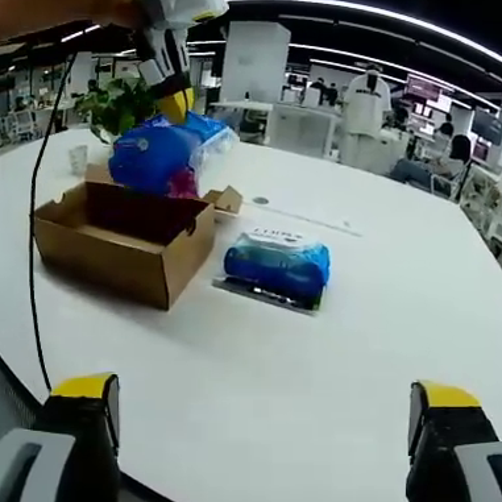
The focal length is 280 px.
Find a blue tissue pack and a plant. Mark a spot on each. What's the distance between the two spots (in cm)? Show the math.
Blue tissue pack: pixel (286, 264), depth ≈ 37.6 cm
Plant: pixel (116, 108), depth ≈ 61.5 cm
Difference across the image ≈ 59.8 cm
Depth difference = 61.5 − 37.6 = 23.9 cm
Straight-line distance = √(difference across the image² + depth difference²) = √(59.8² + 23.9²) = 64.4 cm
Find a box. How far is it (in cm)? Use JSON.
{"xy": [149, 257], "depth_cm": 30.6}
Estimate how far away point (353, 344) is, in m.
0.334
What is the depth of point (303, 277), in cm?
37.5
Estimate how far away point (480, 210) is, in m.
2.245
